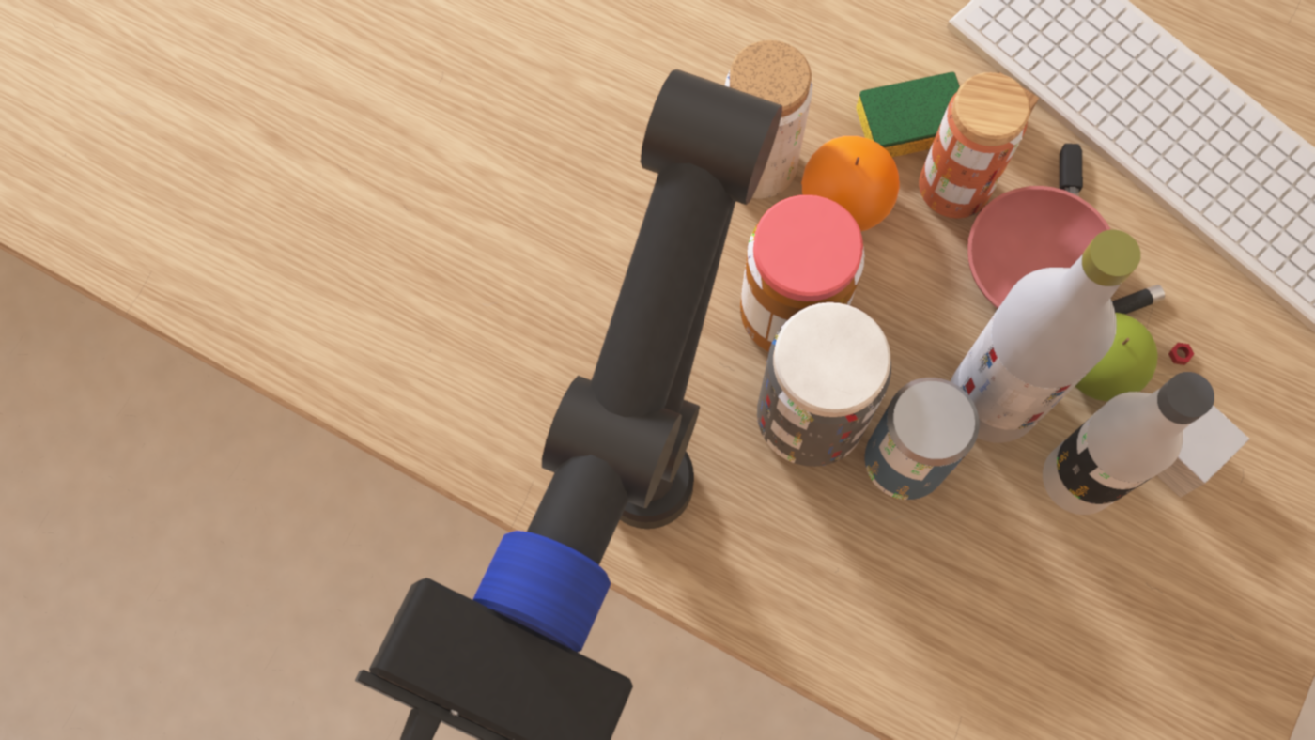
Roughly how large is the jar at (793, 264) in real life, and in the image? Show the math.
Actual size ≈ 10.8 cm
Opposite edges: (741, 295), (858, 228)
Size in pixels = √((858 − 741)² + (295 − 228)²) = 135 px
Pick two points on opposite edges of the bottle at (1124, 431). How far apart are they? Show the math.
Actual size ≈ 5.9 cm
Opposite edges: (1106, 403), (1153, 476)
Size in pixels = √((1153 − 1106)² + (476 − 403)²) = 87 px
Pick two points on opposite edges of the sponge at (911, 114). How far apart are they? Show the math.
Actual size ≈ 6.1 cm
Opposite edges: (904, 82), (919, 150)
Size in pixels = √((919 − 904)² + (150 − 82)²) = 70 px
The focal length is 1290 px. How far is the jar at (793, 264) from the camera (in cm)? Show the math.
Distance from the camera = focal length × actual size ÷ size in pixels = 1290 × 10.8 ÷ 135 = 103.2 cm
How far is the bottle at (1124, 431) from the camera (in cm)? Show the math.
Distance from the camera = focal length × actual size ÷ size in pixels = 1290 × 5.9 ÷ 87 = 87.5 cm
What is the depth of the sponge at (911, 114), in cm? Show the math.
Distance from the camera = focal length × actual size ÷ size in pixels = 1290 × 6.1 ÷ 70 = 112.4 cm
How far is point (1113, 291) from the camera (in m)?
0.795
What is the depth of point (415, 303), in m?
1.086
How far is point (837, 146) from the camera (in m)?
1.052
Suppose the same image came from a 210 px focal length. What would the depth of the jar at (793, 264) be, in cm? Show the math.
Distance from the camera = focal length × actual size ÷ size in pixels = 210 × 10.8 ÷ 135 = 16.8 cm
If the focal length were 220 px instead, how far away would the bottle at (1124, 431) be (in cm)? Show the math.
Distance from the camera = focal length × actual size ÷ size in pixels = 220 × 5.9 ÷ 87 = 14.9 cm
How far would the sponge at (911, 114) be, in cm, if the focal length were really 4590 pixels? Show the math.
Distance from the camera = focal length × actual size ÷ size in pixels = 4590 × 6.1 ÷ 70 = 400.0 cm
